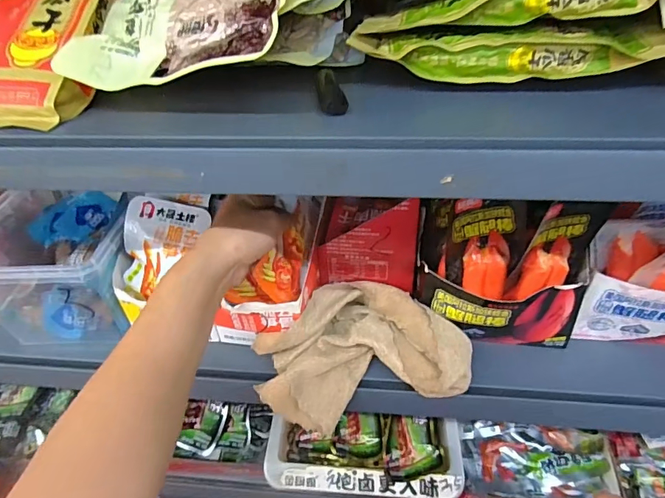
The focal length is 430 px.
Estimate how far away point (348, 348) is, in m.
0.39
